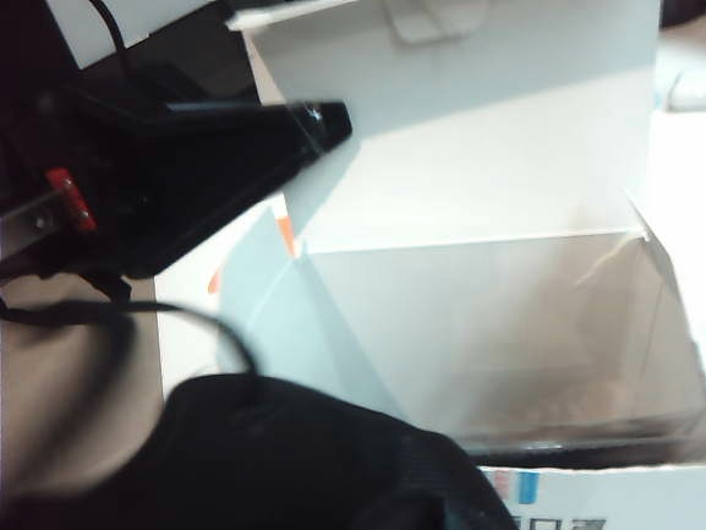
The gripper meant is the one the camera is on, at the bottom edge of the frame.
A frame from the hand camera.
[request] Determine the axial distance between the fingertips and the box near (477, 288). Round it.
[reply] 12 centimetres
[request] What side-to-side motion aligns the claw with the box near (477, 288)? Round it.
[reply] right by 4 centimetres
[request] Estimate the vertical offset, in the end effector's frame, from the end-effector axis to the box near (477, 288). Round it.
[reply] down by 3 centimetres
